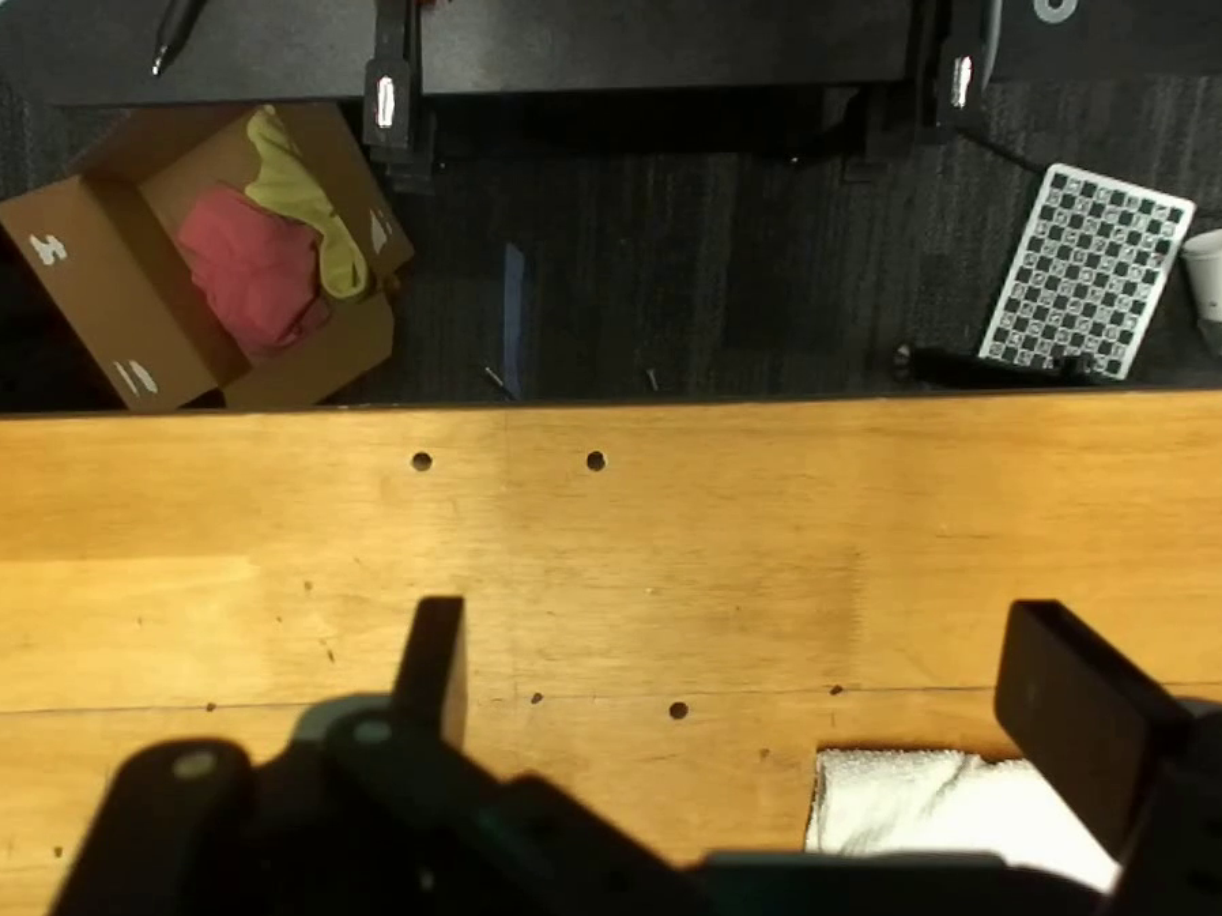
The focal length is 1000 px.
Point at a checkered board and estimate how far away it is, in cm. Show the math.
Pixel: (1104, 233)
Opposite edges: (1053, 369), (1123, 183)
Span in pixels = sqrt((1123 - 1053)^2 + (369 - 183)^2) = 199 px
Actual span ≈ 24.0 cm
Distance = focal length * actual span / span in pixels = 1000 * 24.0 / 199 = 120.6 cm
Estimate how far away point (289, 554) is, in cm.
47.0
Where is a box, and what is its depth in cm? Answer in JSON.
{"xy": [93, 226], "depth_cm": 103.8}
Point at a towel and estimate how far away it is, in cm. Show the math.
Pixel: (287, 192)
Opposite edges: (246, 130), (351, 299)
Span in pixels = sqrt((351 - 246)^2 + (299 - 130)^2) = 199 px
Actual span ≈ 21.3 cm
Distance = focal length * actual span / span in pixels = 1000 * 21.3 / 199 = 107.0 cm
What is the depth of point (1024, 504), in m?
0.466
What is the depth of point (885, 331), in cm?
129.1
